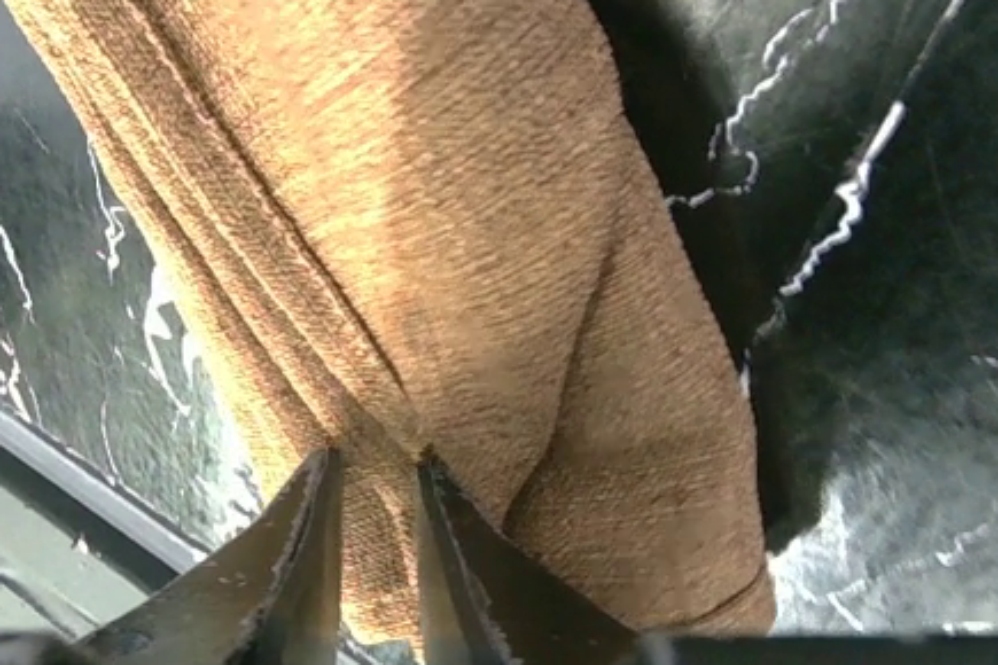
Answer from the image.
the cloth at pixel (303, 17) depth estimate	10.3 centimetres.
